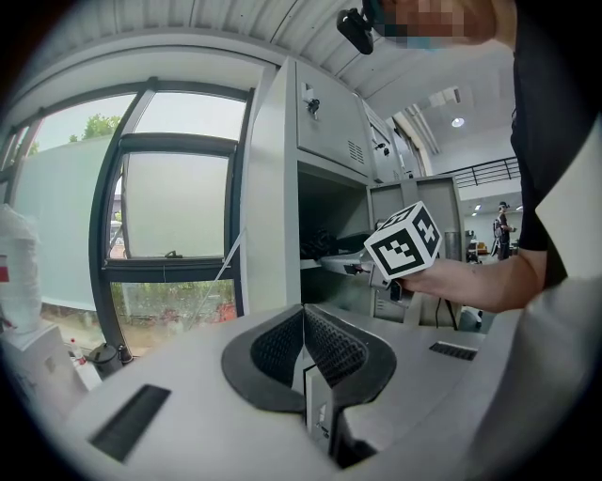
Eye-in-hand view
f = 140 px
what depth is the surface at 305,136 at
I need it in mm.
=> Around 284 mm.
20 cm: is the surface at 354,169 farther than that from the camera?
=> Yep.
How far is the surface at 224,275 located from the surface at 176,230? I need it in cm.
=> Around 41.1 cm.
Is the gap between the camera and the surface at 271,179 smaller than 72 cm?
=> Yep.
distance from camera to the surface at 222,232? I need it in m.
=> Around 0.836 m.
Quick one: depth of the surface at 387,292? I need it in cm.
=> Around 22.0 cm.
